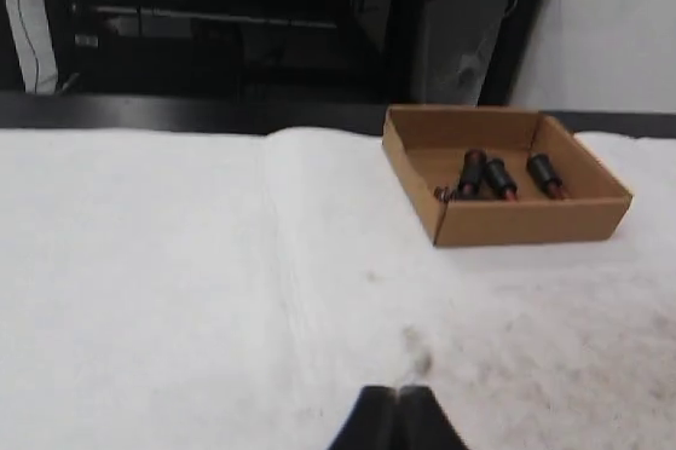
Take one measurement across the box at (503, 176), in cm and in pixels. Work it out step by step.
Real size: about 17.3 cm
Endpoints: (397, 176), (614, 176)
Apparent size = 614 - 397 = 217 px
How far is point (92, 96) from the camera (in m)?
0.516
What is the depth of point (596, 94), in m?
1.226
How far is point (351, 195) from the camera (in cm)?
46.3
